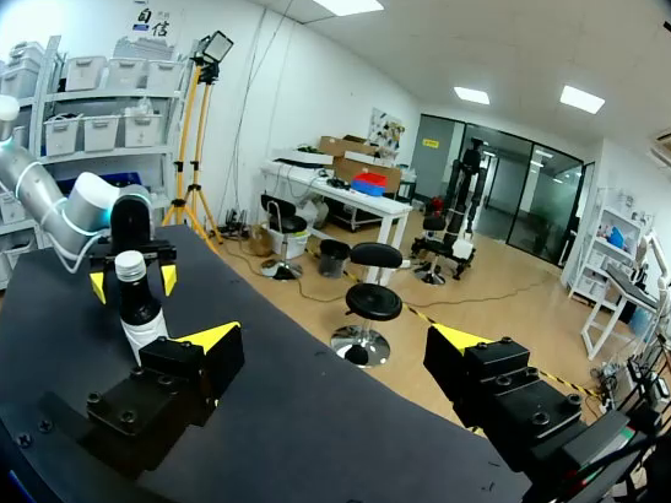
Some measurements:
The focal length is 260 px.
For this image, determine the depth of the spot at column 142, row 140. Round it. Tell me briefly.
Answer:
I'd estimate 1.3 m.
For this image, determine the depth of the spot at column 382, row 233. Round it. Tell me briefly.
Answer:
I'd estimate 1.8 m.
For this image, determine the depth of the spot at column 535, row 99. Round it. Tell me briefly.
Answer:
I'd estimate 2.2 m.
